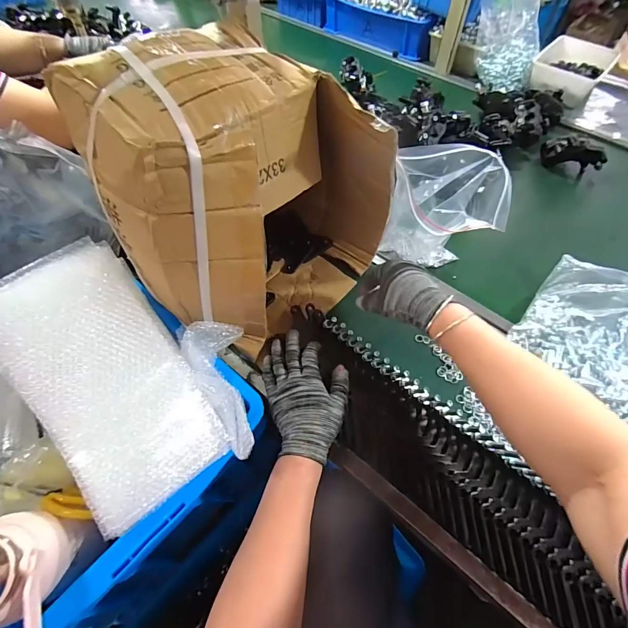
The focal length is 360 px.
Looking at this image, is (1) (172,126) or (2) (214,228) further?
(2) (214,228)

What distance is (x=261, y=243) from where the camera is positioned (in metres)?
0.406

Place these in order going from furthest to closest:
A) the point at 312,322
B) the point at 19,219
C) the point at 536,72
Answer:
the point at 536,72 → the point at 312,322 → the point at 19,219

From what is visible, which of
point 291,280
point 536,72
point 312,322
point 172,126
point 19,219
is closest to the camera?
point 172,126

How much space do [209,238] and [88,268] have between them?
6.27 inches

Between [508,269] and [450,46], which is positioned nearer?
[508,269]

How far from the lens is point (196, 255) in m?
0.398

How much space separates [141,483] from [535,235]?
0.737 meters

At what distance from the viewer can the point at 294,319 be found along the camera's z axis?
1.797ft

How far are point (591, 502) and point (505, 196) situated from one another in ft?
1.026

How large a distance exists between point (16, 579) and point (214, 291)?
0.335m

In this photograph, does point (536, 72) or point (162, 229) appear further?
point (536, 72)

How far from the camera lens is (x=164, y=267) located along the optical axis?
40.5 centimetres

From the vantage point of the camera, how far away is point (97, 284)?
16.68 inches

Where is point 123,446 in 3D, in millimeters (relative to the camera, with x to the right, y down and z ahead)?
(-214, 149, 403)

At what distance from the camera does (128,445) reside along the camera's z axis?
0.405 meters

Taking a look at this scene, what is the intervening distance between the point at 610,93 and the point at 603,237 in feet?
2.006

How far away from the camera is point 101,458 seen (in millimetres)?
397

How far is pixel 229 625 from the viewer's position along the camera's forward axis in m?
0.320

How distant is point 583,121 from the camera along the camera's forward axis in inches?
38.03

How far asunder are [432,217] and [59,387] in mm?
508

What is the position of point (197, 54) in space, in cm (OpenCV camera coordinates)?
(-12.1, -26.8, 37.1)

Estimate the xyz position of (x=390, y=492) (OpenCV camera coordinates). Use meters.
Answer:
(0.092, 0.216, 0.433)
